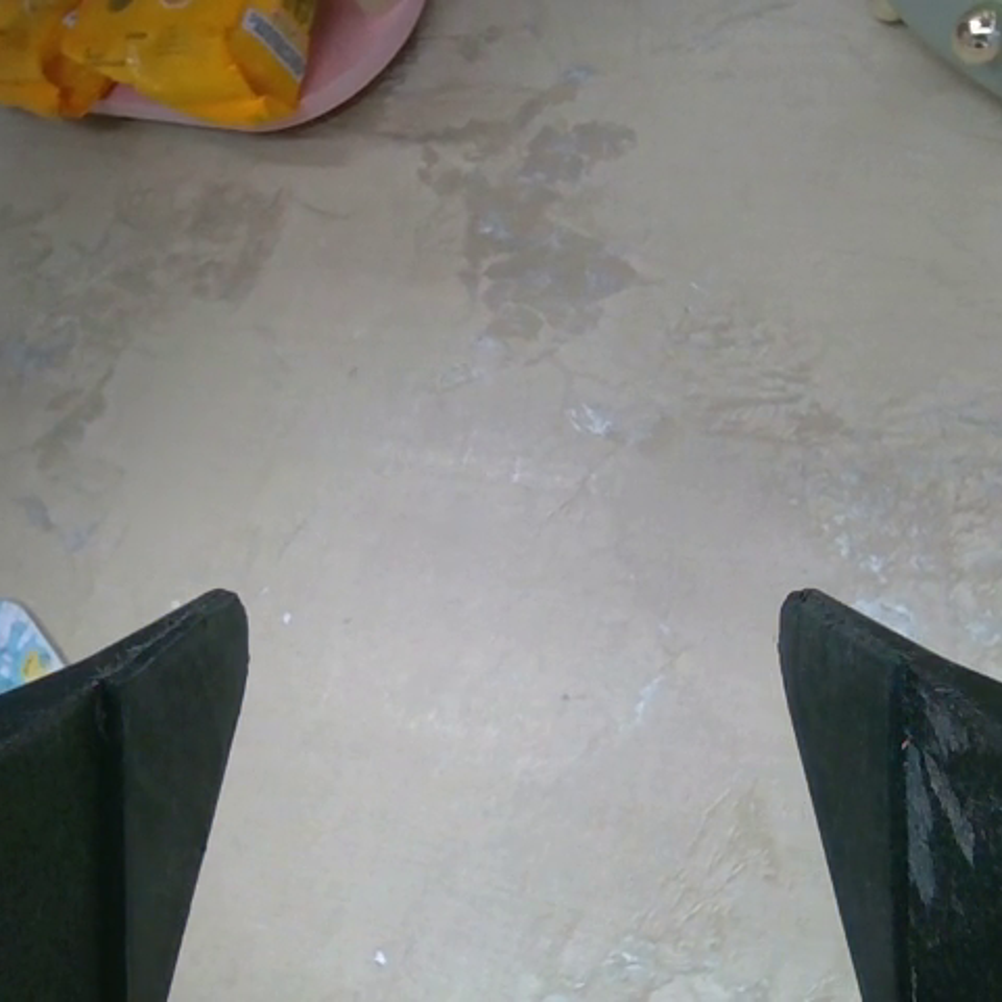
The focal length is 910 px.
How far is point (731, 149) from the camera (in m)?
0.457
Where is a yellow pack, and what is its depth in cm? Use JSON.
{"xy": [207, 53], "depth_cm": 47.2}
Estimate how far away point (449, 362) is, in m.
0.474
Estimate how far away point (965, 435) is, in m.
0.379
